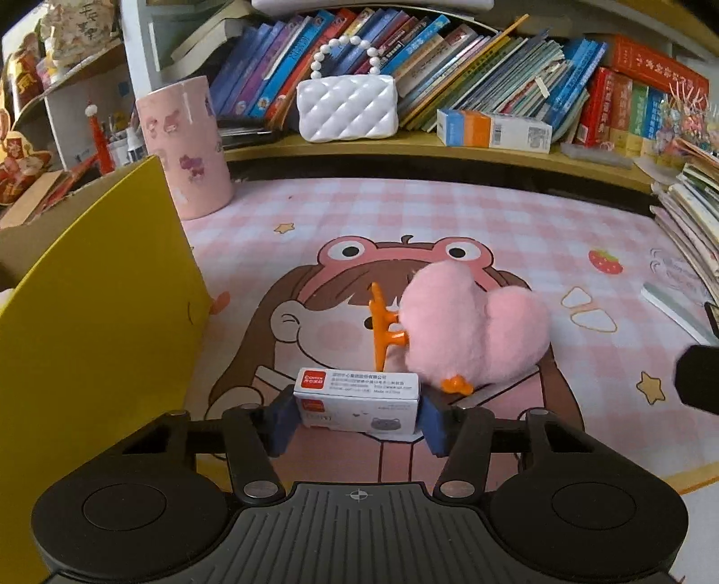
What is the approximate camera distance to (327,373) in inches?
5.82

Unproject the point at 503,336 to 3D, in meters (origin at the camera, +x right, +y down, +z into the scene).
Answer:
(0.065, 0.012, 0.144)

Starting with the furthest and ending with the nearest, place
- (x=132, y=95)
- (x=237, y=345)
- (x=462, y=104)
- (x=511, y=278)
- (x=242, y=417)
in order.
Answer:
1. (x=132, y=95)
2. (x=462, y=104)
3. (x=511, y=278)
4. (x=237, y=345)
5. (x=242, y=417)

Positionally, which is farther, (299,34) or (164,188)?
(299,34)

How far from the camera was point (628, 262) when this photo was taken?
0.816 feet

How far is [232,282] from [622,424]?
0.950 ft

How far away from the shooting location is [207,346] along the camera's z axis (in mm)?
205

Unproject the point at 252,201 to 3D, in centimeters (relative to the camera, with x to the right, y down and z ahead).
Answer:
(-12.9, -12.9, 36.9)

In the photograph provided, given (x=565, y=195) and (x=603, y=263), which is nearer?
(x=603, y=263)

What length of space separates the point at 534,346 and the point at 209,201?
358mm

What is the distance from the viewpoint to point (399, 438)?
0.154m

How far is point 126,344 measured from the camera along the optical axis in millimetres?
125

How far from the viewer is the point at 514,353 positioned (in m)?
0.144

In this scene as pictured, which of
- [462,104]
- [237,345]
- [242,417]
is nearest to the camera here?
[242,417]

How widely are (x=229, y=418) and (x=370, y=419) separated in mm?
73

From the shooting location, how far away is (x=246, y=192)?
0.390 m

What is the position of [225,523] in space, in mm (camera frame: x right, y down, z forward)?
(-25, 39, 48)

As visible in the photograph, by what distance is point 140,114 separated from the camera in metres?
0.266

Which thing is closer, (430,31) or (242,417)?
(242,417)

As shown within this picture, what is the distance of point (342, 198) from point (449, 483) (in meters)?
0.332

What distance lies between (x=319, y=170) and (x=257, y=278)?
241 millimetres

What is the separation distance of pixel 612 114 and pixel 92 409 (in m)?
0.665

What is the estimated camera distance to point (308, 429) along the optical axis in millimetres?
160
